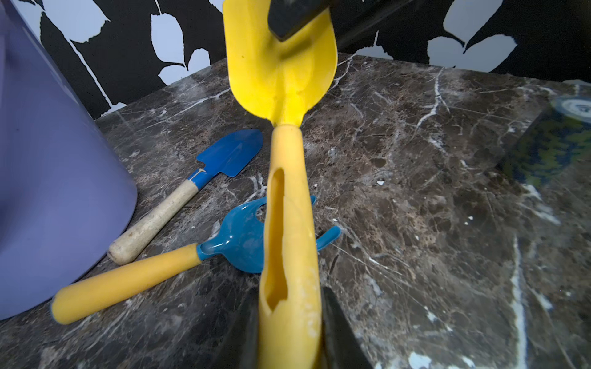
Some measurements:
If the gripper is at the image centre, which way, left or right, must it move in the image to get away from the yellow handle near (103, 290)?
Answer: right
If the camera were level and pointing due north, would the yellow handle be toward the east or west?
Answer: west
